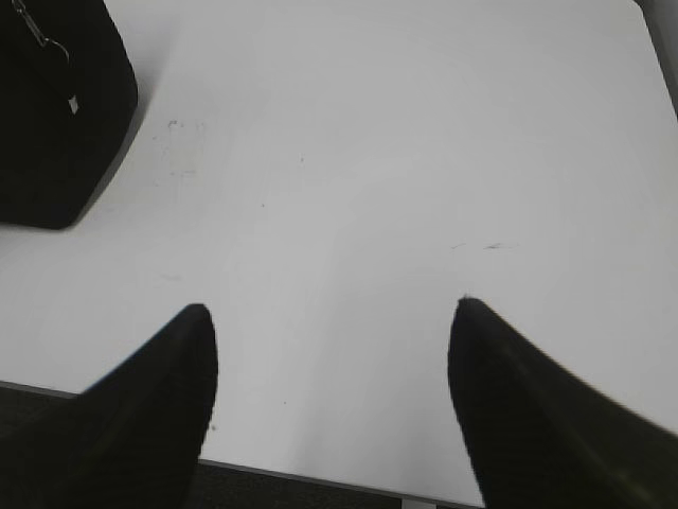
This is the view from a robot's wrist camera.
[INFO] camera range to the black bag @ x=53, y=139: 34.8 cm
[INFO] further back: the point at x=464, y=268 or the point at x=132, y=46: the point at x=132, y=46
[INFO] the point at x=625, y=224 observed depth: 39.9 cm
